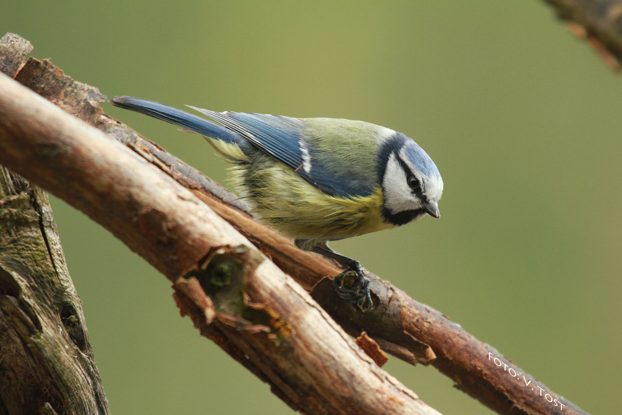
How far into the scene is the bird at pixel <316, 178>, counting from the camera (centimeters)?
From where the picture was taken, the bird at pixel <316, 178> is about 21.2 centimeters away.

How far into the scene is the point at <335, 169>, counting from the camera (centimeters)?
From where the picture was taken, the point at <335, 169> is about 21.3 centimeters away.

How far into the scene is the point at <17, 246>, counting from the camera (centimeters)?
From where the picture was taken, the point at <17, 246> is about 16.3 centimeters away.

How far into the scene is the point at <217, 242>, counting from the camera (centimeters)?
From where the picture was taken, the point at <217, 242> is about 14.3 centimeters away.

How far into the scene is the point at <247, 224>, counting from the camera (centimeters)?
From where the picture was taken, the point at <247, 224> is about 21.6 centimeters away.

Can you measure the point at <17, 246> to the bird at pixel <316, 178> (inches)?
The segment joining the point at <17, 246> and the bird at pixel <316, 178> has a length of 3.7 inches.

